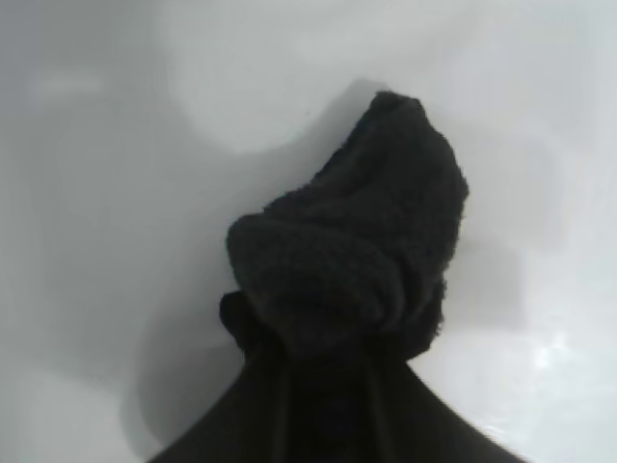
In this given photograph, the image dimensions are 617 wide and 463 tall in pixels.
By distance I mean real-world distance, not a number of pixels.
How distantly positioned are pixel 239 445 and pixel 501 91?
0.10 m

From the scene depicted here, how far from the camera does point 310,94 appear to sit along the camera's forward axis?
134 millimetres

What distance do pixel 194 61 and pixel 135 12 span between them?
0.063ft

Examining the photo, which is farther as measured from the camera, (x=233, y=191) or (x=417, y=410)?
(x=233, y=191)

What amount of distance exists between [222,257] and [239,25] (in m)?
0.06

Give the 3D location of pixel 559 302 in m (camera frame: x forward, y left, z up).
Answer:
(0.136, -0.064, -0.018)

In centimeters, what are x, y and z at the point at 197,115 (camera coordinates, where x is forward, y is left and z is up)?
(13.6, 2.8, 3.0)

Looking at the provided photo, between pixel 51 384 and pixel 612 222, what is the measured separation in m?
0.15

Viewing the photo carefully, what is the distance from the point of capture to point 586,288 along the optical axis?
136 millimetres

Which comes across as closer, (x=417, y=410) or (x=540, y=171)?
(x=417, y=410)

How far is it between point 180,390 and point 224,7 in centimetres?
10.2

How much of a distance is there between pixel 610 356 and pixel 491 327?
0.102 ft

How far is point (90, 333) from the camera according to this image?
0.473 feet

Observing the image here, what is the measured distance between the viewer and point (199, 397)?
0.14 m

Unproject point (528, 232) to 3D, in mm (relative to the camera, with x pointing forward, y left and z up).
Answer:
(135, -56, 0)

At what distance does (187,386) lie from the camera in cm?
14.5

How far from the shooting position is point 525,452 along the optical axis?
0.14 meters

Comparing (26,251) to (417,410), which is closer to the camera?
(417,410)

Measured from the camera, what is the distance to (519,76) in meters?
0.13

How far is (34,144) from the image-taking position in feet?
0.46

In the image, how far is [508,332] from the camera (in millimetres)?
138
